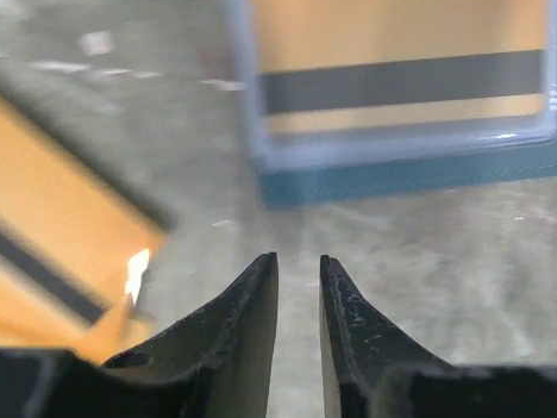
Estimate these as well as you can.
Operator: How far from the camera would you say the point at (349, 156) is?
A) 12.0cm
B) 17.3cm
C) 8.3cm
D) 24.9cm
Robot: B
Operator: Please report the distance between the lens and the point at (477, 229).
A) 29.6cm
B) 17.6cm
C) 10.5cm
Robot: B
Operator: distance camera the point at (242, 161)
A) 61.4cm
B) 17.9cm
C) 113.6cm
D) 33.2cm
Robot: B
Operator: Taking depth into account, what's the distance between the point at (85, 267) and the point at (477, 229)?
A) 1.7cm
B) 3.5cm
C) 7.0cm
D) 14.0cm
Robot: D
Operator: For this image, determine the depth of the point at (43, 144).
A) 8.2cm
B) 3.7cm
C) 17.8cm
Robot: C
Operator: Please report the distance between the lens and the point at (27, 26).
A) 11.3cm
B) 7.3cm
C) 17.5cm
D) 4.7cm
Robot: C
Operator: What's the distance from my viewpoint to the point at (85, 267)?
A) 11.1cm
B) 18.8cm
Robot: B
